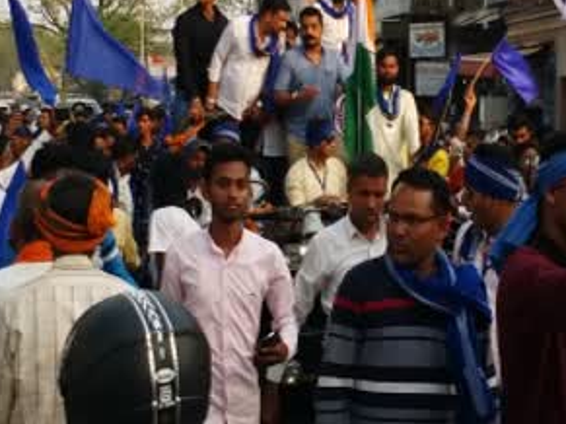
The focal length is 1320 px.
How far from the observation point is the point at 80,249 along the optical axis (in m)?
3.82

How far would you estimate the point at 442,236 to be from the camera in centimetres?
428

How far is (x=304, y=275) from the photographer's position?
6235 mm

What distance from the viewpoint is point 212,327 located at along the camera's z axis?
5229 millimetres

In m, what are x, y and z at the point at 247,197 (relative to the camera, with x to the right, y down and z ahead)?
(-0.14, -0.06, 5.41)

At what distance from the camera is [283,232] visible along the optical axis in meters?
8.72

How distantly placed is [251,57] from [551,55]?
55.3 ft

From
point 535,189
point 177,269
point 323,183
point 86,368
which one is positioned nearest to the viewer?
point 86,368

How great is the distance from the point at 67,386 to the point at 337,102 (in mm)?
7573

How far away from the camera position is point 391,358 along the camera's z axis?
13.4 feet

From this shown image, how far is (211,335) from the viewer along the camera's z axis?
5.23 m

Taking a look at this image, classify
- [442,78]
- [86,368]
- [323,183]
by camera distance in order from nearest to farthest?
[86,368]
[323,183]
[442,78]

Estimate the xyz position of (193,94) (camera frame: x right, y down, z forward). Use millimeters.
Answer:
(-708, -939, 10551)

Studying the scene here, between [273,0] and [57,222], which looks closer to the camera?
[57,222]

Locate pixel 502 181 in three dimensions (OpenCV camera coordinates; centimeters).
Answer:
(81, -11, 482)

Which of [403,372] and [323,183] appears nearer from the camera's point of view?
[403,372]

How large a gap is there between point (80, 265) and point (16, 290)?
19 centimetres

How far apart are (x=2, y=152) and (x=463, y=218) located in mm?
5757

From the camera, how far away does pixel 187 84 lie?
34.6ft

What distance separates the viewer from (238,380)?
5.22 m

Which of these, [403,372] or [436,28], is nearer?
[403,372]

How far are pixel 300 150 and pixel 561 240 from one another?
6.21 meters

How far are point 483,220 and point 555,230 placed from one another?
129 centimetres
